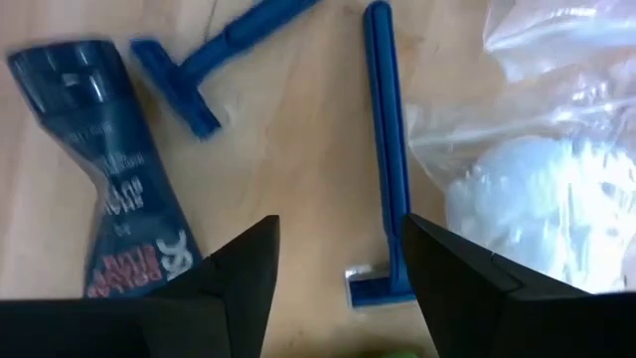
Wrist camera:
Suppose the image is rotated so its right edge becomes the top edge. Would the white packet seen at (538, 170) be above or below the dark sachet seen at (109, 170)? Above.
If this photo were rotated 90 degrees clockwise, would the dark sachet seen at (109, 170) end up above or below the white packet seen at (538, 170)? Above.
